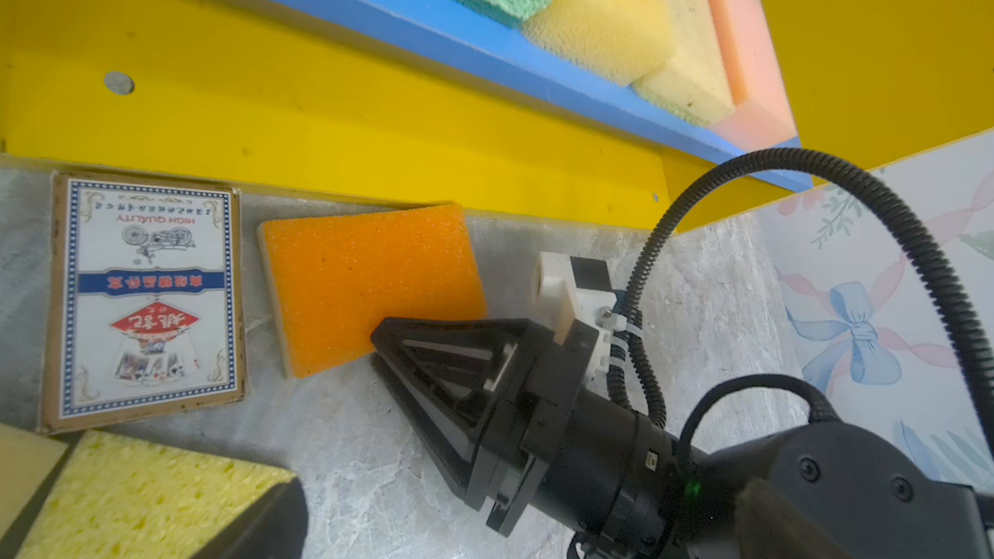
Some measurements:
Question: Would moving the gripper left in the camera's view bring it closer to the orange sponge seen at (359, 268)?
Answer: Yes

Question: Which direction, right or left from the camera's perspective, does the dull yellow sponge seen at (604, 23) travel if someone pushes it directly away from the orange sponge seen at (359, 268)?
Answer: Right

